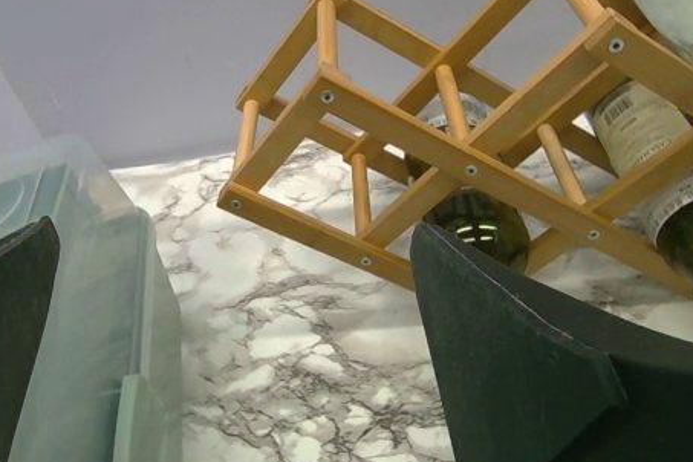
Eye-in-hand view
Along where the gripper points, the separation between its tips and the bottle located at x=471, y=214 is 6 inches.
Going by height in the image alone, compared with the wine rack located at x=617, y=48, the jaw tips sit lower.
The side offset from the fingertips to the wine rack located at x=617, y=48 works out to 8 inches to the right.
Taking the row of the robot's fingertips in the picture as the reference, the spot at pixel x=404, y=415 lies below it.
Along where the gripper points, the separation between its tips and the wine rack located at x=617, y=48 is 6 inches.
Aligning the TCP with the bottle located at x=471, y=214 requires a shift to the right.
